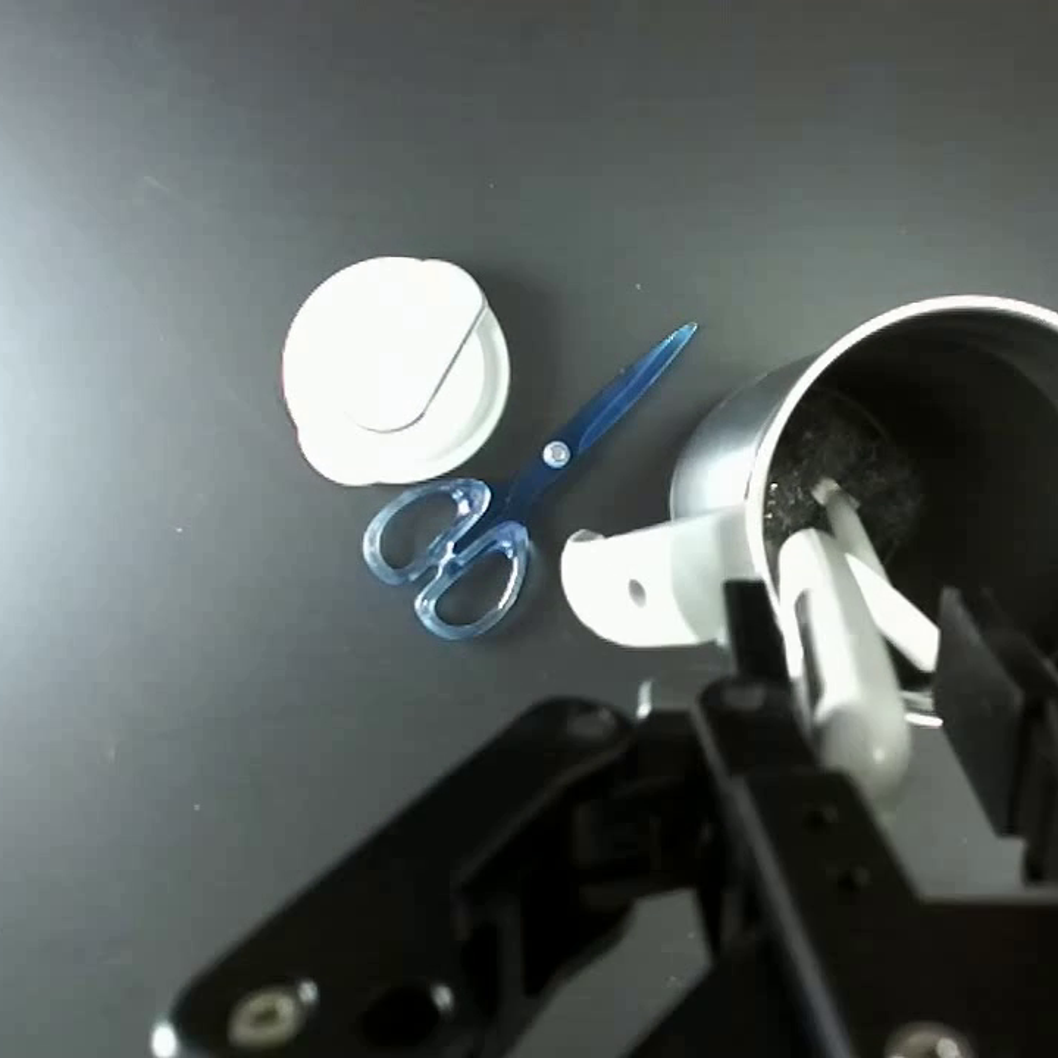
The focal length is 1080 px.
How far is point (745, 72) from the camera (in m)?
0.436
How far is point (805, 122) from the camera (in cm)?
43.8
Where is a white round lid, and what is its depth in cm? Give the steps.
Location: (397, 365)
Edge pixels: (396, 257), (396, 482)
Size in the image = 482 - 257 = 225 px
Real size: about 8.8 cm
Distance from the camera = focal length * real size / size in the image = 1080 * 8.8 / 225 = 42.2 cm
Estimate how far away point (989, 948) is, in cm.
8.9
